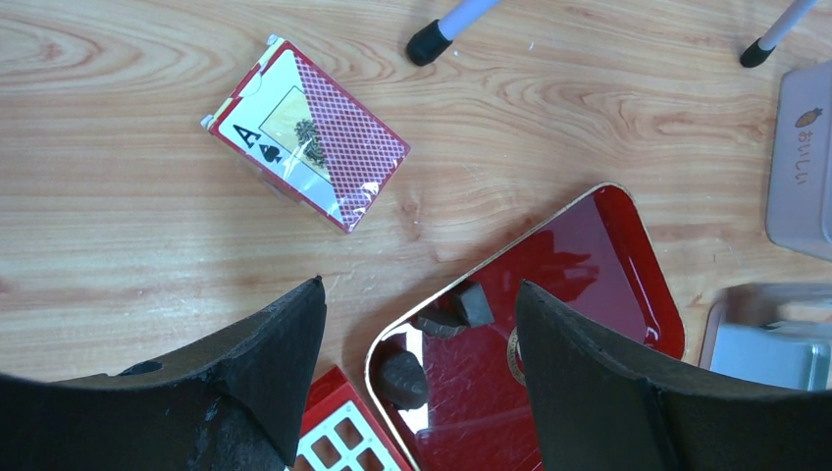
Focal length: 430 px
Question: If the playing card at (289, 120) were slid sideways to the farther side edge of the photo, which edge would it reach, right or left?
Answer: Right

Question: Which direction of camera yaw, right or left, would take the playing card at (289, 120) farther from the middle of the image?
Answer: Right

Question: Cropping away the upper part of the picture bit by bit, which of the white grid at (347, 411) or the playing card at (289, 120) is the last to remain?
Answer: The white grid

